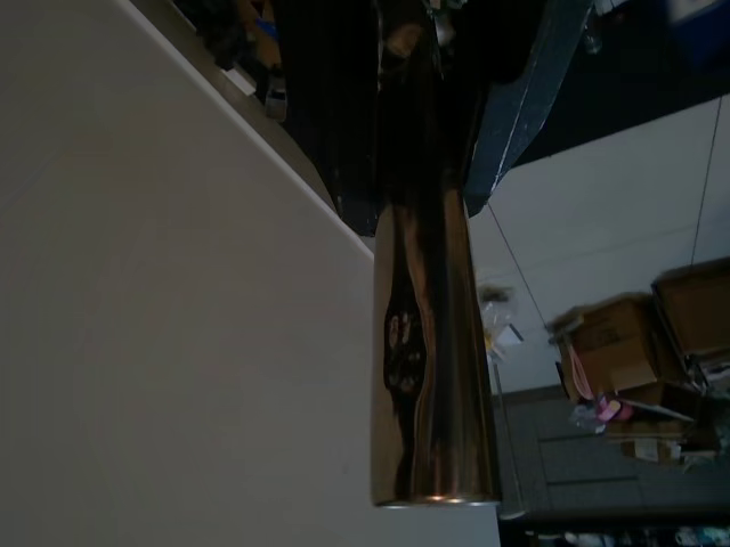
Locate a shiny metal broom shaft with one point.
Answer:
[434, 364]

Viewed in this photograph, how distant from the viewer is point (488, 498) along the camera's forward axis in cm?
7.2

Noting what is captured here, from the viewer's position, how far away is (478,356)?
0.069 m

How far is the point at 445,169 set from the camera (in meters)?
0.073

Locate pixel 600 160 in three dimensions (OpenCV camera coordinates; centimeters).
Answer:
(51.0, -26.4, 97.0)

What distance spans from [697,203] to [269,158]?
101.5cm

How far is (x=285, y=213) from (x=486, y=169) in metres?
0.812

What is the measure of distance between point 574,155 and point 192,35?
2.533 feet

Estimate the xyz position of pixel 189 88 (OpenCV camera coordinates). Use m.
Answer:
(-0.278, -0.311, 0.724)

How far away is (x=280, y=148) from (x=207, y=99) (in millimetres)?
168

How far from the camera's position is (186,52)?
0.716m

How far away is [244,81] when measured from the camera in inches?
31.50

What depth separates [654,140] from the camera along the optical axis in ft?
3.046

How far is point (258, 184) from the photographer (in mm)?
815

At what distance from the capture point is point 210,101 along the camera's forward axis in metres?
0.757

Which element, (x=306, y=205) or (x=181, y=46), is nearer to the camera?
(x=181, y=46)
